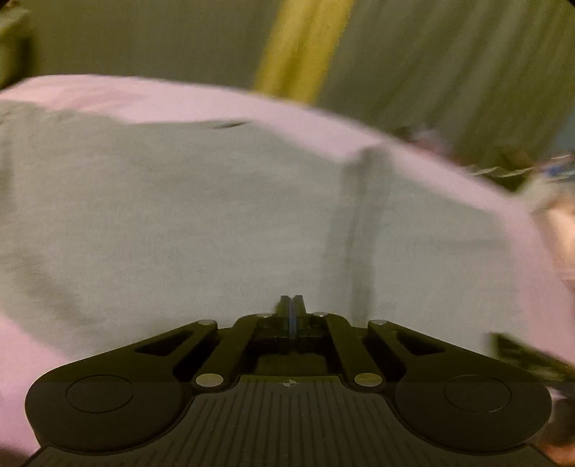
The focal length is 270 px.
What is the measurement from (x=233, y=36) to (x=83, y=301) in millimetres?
1141

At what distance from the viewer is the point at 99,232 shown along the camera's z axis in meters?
0.163

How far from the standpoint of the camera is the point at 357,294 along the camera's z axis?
0.192 metres

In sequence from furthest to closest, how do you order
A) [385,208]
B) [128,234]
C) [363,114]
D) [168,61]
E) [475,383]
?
[363,114]
[168,61]
[385,208]
[128,234]
[475,383]

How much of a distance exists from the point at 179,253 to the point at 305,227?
3.87 inches

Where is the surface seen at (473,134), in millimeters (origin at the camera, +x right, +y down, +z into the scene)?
(1090, -626, 1264)

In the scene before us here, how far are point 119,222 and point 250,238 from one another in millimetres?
103

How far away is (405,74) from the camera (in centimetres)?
100.3

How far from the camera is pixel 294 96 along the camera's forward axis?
1.075 metres

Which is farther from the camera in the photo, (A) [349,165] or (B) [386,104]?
(B) [386,104]

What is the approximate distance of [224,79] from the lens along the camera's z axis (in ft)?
3.326

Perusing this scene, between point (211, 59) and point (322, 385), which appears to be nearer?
point (322, 385)

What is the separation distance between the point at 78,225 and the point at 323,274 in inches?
7.49

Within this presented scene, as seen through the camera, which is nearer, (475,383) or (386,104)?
(475,383)

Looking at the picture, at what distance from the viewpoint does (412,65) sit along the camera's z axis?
964mm

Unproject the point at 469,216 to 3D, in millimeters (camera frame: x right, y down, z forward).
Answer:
(218, -27, 279)

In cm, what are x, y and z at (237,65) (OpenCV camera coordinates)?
(-23.2, -73.6, 97.0)

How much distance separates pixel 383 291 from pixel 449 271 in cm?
8.8

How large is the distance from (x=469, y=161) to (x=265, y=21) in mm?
1436

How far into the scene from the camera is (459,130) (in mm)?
1251

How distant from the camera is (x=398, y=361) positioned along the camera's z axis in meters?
0.068

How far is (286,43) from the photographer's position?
0.876 m

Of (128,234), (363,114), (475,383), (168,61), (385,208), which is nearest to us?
(475,383)
